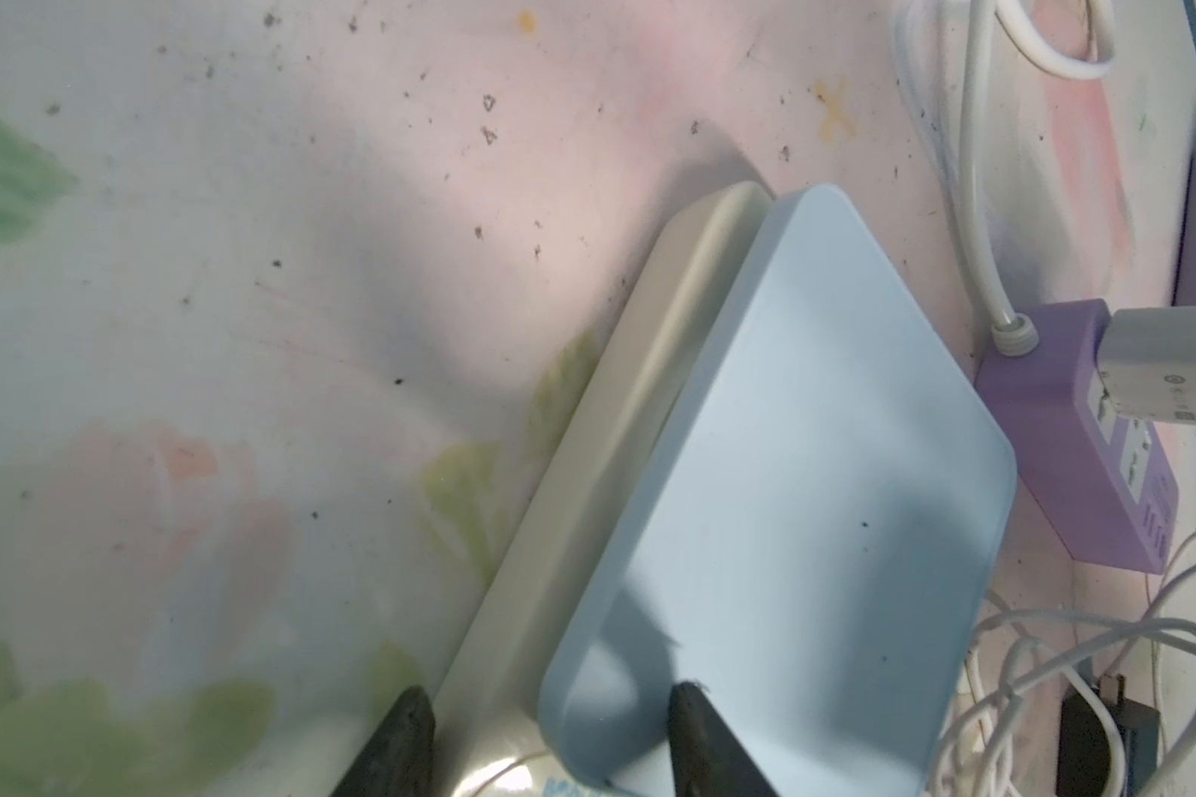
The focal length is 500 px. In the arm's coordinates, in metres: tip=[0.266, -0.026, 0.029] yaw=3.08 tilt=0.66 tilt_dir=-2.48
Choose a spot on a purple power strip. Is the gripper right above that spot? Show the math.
Purple power strip: pixel (1094, 467)
Going straight down, the gripper lands at: (551, 692)
Gap right in the picture ≈ 0.254 m
Gap up in the picture ≈ 0.022 m
Picture right, in the arm's axes = (cos(yaw), sin(yaw)) = (cos(3.08), sin(3.08)) = (-0.998, 0.062)
Picture up, in the arm's axes = (-sin(yaw), cos(yaw)) = (-0.062, -0.998)
Move = gap right * picture right + gap up * picture up = 0.254 * (-0.998, 0.062) + 0.022 * (-0.062, -0.998) = (-0.255, -0.006) m
Target = tip + move = (0.266, -0.026) + (-0.255, -0.006) = (0.011, -0.032) m
Length of the move = sqrt((-0.255)^2 + (-0.006)^2) = 0.255 m
Lined up (within 0.02 m)? 0.255 >= 0.02, so no
